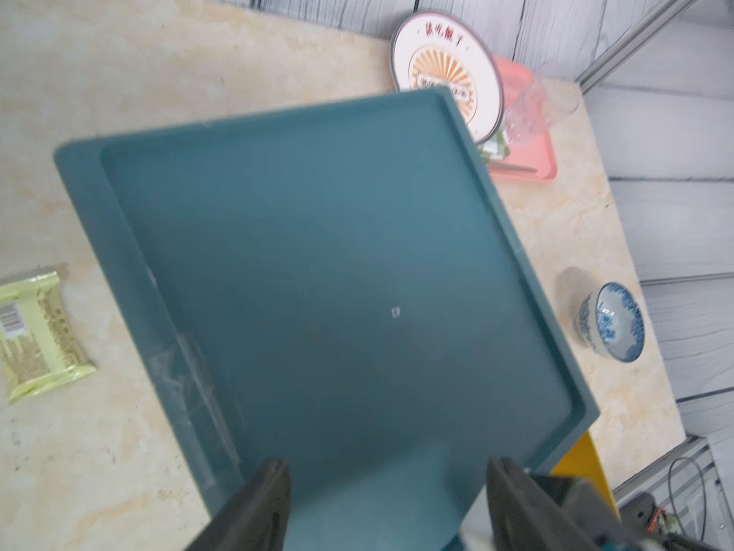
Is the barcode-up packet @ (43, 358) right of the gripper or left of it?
left
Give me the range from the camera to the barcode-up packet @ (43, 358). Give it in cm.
24.5
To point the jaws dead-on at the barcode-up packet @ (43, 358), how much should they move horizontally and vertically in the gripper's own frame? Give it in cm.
26.7 to the left, 6.8 down
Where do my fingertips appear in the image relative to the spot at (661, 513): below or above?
above
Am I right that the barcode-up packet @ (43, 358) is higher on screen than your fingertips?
yes
